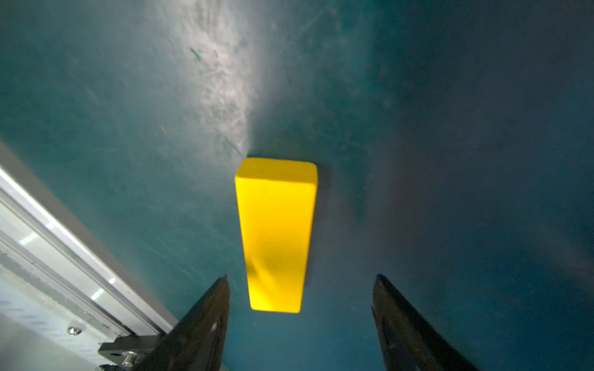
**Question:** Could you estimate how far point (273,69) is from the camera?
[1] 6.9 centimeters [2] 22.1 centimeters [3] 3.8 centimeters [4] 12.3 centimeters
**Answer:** [1] 6.9 centimeters

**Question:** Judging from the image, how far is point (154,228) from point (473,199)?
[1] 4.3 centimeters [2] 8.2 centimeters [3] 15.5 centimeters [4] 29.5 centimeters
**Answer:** [3] 15.5 centimeters

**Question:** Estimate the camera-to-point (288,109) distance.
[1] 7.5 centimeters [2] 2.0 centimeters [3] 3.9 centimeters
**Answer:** [1] 7.5 centimeters

